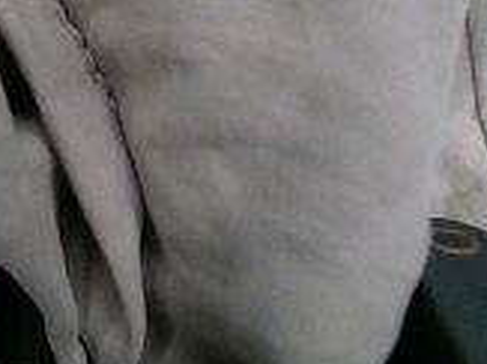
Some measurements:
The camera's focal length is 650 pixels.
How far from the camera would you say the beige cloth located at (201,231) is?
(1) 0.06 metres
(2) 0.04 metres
1
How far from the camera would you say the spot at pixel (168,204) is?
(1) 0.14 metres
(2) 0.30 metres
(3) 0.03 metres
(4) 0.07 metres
4
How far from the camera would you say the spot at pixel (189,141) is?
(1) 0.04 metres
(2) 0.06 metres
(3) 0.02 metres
2
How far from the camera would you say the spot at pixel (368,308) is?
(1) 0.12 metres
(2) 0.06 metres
2
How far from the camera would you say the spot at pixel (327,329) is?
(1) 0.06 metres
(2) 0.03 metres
1
